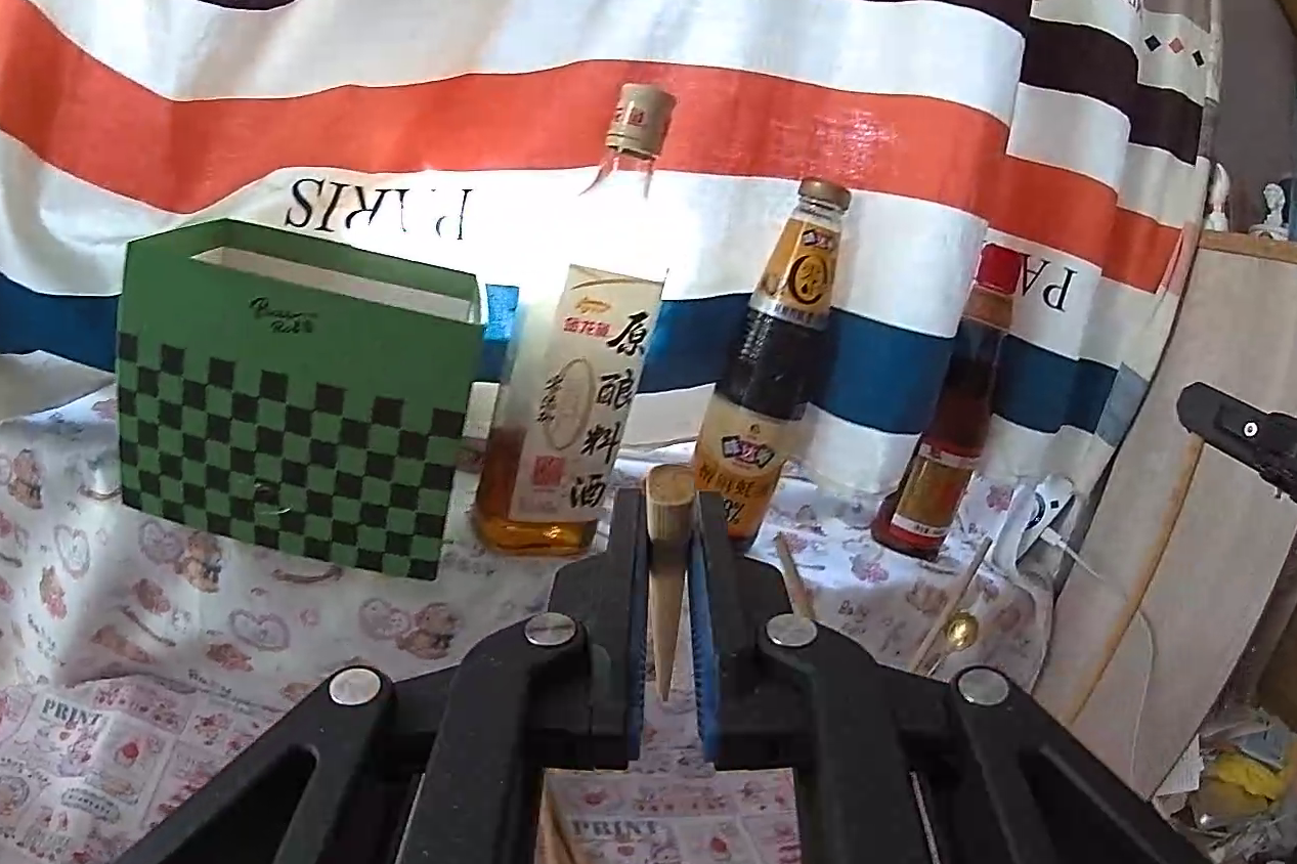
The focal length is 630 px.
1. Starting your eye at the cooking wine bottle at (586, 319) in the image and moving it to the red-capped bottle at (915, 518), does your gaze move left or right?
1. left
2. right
2.
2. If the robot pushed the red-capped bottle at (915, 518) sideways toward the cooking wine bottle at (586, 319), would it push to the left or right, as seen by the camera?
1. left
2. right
1.
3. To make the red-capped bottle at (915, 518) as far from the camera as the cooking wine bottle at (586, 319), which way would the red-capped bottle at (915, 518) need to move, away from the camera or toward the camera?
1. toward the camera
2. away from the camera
1.
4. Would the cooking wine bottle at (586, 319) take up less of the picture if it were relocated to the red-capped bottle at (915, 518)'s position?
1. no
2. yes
2.
